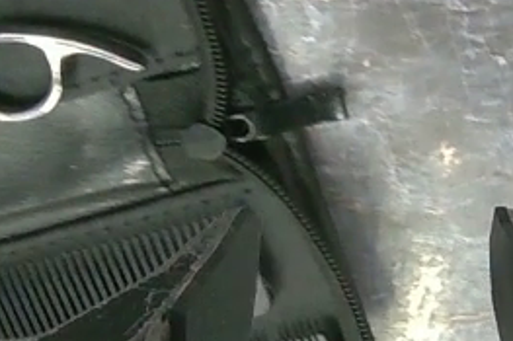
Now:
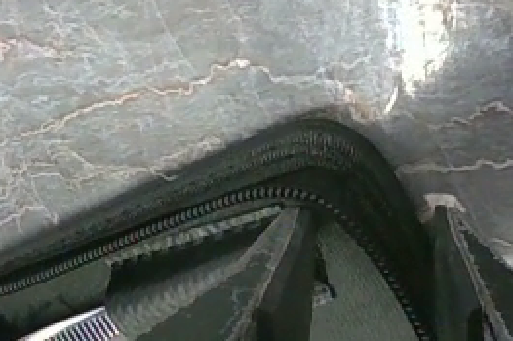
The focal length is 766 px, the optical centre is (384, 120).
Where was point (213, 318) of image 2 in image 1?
on the gripper
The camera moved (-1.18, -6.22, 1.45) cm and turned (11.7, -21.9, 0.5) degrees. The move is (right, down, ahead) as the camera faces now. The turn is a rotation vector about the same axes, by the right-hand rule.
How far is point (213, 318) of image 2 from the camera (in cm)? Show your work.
In image 1: it moves with the camera, so can't triangulate
Depth by eye ~ 9.2 cm
